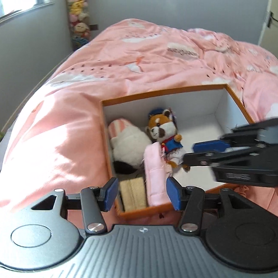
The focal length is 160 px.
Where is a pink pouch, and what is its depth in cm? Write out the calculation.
Pixel: (157, 171)
Endpoints: (145, 175), (171, 172)
Size in the image = sqrt((171 - 145)^2 + (175 - 172)^2) = 26 px
Physical size ≈ 4.4 cm
Depth = focal length * physical size / size in the image = 160 * 4.4 / 26 = 27.1 cm
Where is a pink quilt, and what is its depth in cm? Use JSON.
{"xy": [153, 60], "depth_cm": 60.7}
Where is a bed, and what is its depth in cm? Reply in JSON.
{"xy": [35, 150], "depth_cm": 21.9}
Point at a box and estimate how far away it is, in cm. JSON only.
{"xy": [164, 92], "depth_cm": 32.1}
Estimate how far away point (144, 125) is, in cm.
38.9
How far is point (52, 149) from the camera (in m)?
0.226
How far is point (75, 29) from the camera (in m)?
1.557
